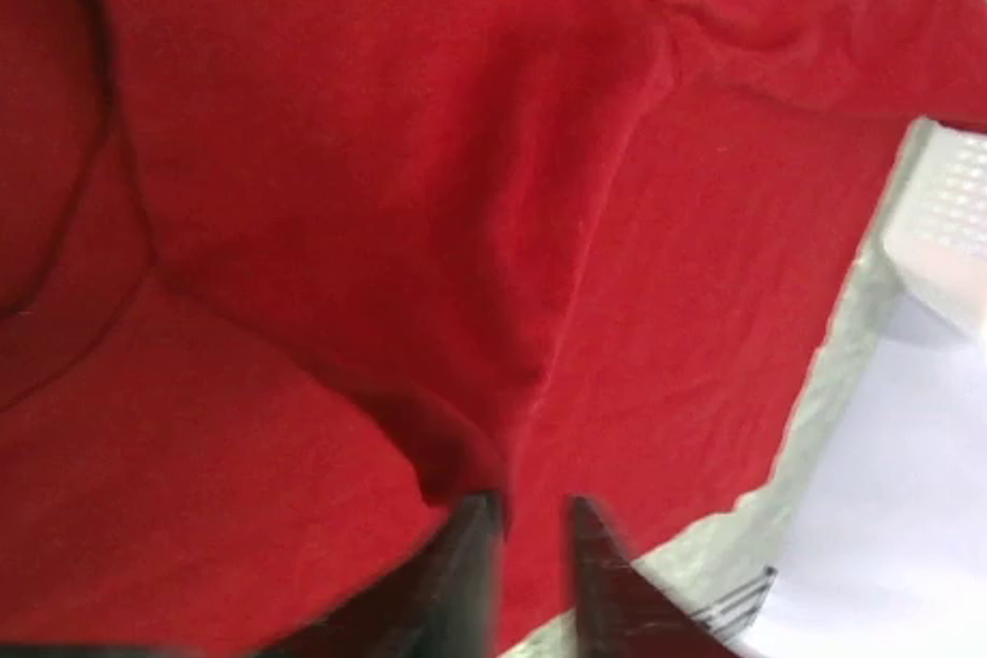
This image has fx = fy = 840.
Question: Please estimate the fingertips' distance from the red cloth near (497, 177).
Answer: about 10.6 cm

